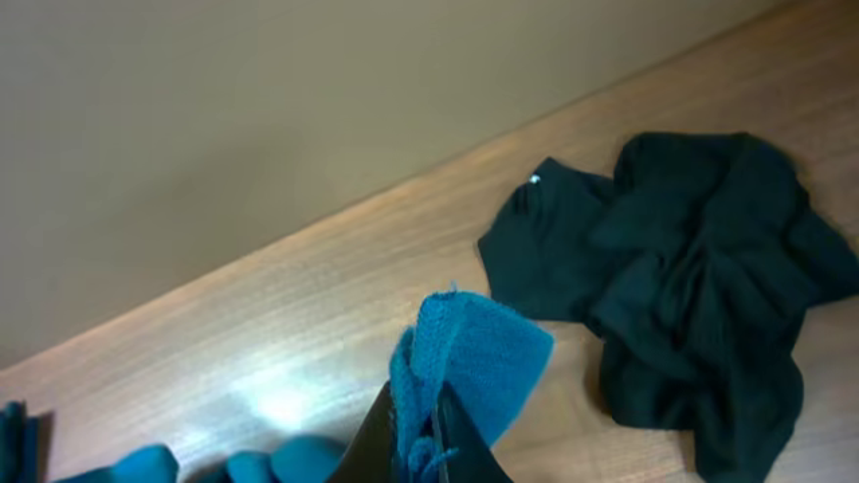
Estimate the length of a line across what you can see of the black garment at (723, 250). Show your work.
Real size ≈ 24.4 cm
Opposite edges: (601, 373), (795, 179)
Size in the image = √((795 − 601)² + (373 − 179)²) = 274 px
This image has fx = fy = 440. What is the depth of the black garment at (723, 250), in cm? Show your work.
Depth = focal length × real size / size in the image = 440 × 24.4 / 274 = 39.2 cm
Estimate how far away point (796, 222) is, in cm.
37.2
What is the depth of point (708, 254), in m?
0.35
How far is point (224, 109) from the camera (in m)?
0.38
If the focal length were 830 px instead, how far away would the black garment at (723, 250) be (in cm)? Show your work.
Depth = focal length × real size / size in the image = 830 × 24.4 / 274 = 73.9 cm
